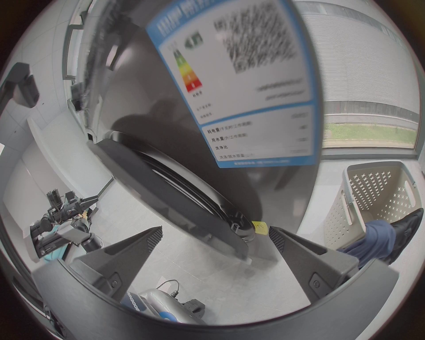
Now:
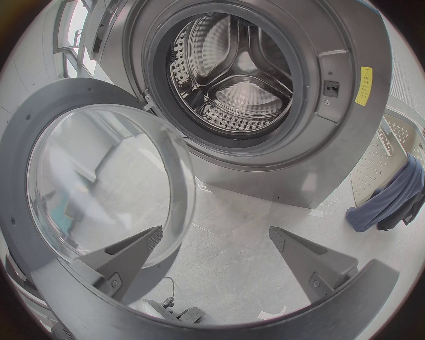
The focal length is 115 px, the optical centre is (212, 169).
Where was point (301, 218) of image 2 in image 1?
[268, 268]
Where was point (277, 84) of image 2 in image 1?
hidden
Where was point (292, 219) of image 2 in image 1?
[260, 269]
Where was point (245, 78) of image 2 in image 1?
hidden
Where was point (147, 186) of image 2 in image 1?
[143, 226]
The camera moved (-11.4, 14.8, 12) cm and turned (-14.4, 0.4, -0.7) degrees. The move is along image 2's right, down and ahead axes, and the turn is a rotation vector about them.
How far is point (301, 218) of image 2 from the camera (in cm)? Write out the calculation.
Same point in image 1: (268, 268)
Lens distortion: too large to triangulate
Depth by eye ~ 37.7 cm
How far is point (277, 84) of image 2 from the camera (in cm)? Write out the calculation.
Same point in image 1: hidden, so can't triangulate
Depth by eye ~ 31.9 cm
